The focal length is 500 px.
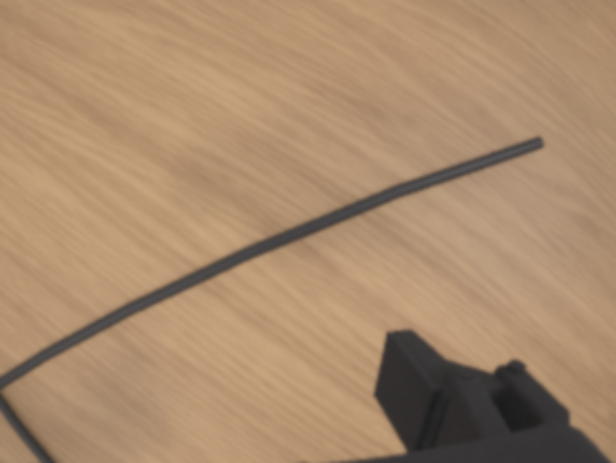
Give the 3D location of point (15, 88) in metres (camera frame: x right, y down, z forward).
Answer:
(-0.159, -0.083, 0.236)

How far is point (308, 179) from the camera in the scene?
0.794 ft

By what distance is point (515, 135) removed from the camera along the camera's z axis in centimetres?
25.0

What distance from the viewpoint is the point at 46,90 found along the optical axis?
0.237 meters

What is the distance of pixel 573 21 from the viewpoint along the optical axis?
258 millimetres

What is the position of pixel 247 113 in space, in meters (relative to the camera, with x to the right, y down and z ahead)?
(-0.029, -0.059, 0.242)

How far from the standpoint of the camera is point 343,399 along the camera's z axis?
0.775 ft

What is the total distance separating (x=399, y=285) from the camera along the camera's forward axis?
0.241 meters

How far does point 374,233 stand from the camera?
0.795ft

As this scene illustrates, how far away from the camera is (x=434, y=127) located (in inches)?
9.75

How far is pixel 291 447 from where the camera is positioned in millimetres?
233

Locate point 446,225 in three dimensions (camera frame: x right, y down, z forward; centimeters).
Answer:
(7.0, -0.3, 24.5)
